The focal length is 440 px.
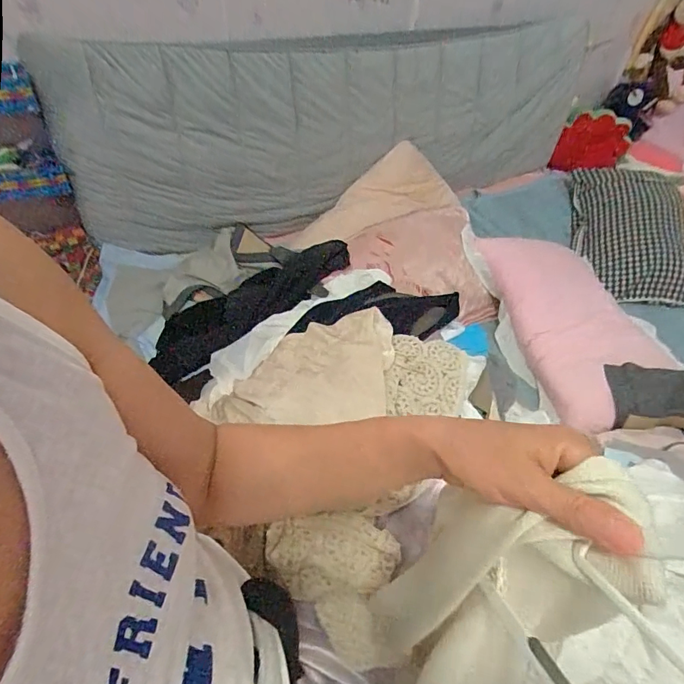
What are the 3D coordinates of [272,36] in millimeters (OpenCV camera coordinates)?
(-187, -826, 1177)

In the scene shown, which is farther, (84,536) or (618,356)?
(618,356)

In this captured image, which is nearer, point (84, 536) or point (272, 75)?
point (84, 536)

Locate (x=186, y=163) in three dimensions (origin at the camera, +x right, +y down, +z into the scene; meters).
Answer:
(-0.426, -0.488, 1.193)

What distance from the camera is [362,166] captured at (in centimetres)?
144.9

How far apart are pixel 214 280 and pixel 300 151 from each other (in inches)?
19.89

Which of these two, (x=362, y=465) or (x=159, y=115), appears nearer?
(x=362, y=465)

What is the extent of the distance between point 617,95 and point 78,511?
8.549 feet

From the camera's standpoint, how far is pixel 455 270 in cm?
130.7

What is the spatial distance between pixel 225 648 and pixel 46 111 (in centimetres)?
117.7

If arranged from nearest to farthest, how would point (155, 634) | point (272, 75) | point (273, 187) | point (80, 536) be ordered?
point (80, 536) → point (155, 634) → point (272, 75) → point (273, 187)

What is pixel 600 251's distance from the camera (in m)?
1.542

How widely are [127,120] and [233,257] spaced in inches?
15.91

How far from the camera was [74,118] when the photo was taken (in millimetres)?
1022

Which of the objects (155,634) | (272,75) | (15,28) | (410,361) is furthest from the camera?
(272,75)

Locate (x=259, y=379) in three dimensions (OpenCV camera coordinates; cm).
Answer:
(-15.4, 7.0, 81.1)

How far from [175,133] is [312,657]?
1.184 meters

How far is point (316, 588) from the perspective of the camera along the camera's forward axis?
0.674m

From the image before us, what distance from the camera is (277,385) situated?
31.27 inches

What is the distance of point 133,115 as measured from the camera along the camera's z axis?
3.483ft

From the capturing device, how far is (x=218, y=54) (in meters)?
1.116

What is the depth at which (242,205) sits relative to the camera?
4.413 ft

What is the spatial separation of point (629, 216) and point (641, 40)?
1.155 metres
